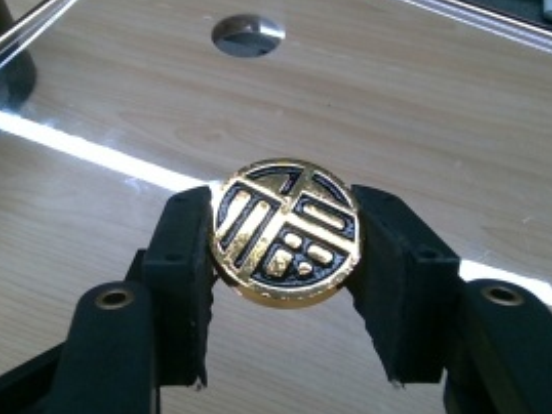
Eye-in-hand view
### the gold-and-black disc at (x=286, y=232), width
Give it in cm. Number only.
2.9

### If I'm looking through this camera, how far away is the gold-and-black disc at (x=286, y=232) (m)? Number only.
0.090

